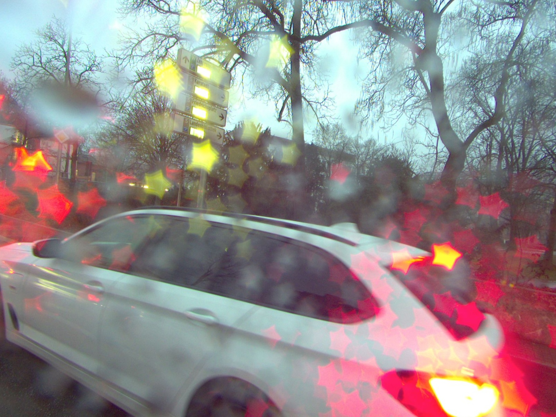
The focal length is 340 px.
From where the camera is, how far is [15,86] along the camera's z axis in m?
15.7

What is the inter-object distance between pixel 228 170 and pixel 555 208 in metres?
24.1

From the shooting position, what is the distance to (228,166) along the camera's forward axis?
31.3 meters

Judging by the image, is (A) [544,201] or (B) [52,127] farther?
(A) [544,201]

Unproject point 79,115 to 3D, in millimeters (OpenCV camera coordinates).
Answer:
(-8130, -3636, 14431)

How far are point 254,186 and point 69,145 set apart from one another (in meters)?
17.7

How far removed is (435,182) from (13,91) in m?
15.0

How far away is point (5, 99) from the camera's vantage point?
13.0 meters

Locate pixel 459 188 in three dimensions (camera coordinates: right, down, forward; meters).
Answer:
(4.59, -0.49, 8.54)

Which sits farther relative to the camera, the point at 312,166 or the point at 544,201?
the point at 312,166

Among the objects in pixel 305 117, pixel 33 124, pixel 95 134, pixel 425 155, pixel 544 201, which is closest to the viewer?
pixel 305 117

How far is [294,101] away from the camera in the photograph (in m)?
1.80

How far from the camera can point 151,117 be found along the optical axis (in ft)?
30.7

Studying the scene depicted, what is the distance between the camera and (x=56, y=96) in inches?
549

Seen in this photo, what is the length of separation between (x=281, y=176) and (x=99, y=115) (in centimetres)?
2208

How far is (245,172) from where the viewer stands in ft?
105

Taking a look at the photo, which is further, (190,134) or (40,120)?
(40,120)

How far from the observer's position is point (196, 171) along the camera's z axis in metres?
33.0

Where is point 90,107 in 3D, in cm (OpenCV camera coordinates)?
(-954, -493, 1793)

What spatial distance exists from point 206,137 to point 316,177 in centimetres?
3163

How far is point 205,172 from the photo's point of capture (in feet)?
102

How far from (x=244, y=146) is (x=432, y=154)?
71.5ft

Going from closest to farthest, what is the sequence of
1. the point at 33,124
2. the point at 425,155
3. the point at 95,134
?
1. the point at 425,155
2. the point at 33,124
3. the point at 95,134
